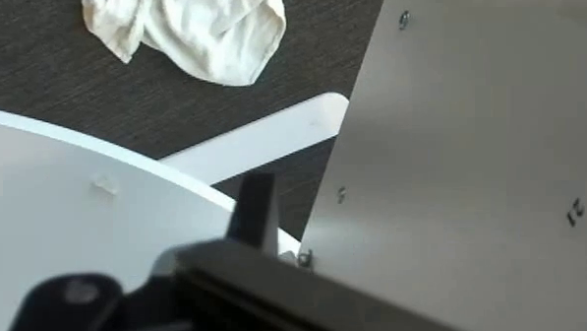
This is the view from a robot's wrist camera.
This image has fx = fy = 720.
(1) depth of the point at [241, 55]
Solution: 1245 millimeters
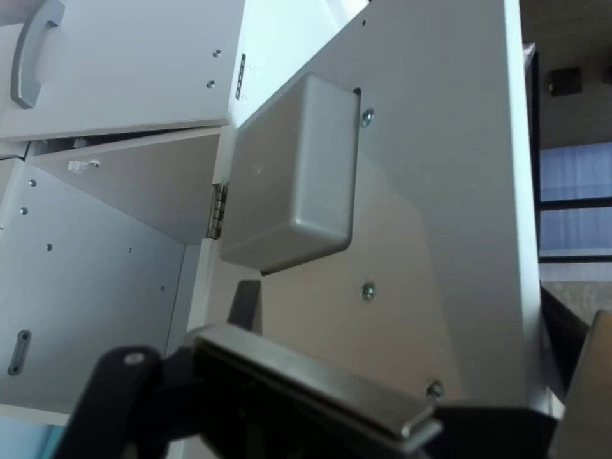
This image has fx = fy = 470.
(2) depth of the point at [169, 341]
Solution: 671 millimeters
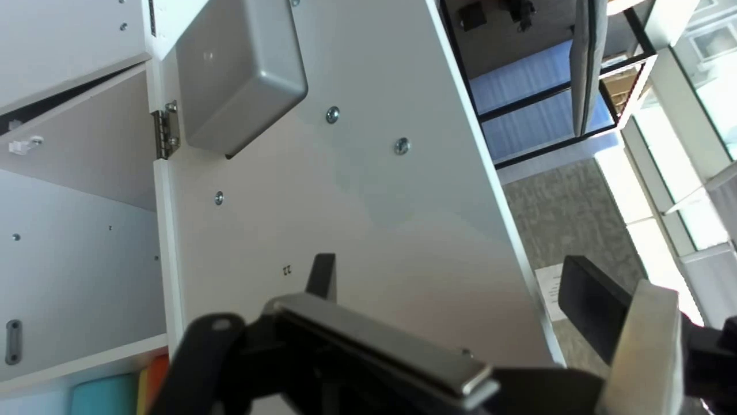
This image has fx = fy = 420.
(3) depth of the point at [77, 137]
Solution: 443 millimeters
